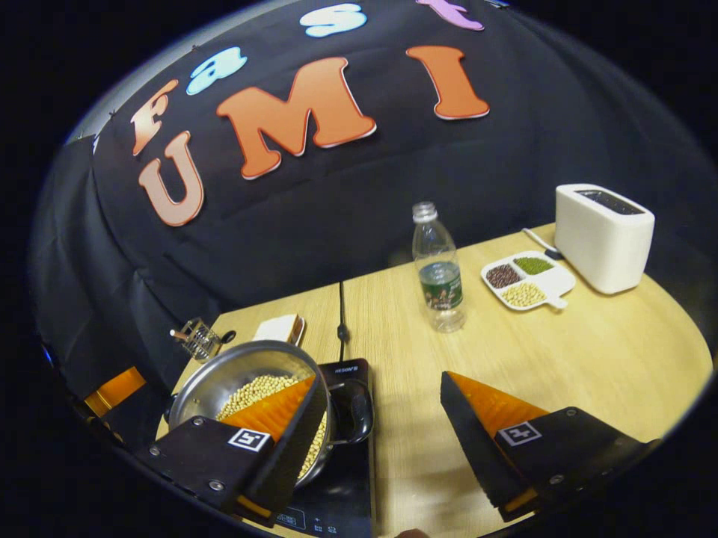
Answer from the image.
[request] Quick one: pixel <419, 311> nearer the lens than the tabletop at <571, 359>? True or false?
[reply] False.
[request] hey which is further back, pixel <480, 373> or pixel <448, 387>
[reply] pixel <480, 373>
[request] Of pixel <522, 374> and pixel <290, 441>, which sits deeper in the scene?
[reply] pixel <522, 374>
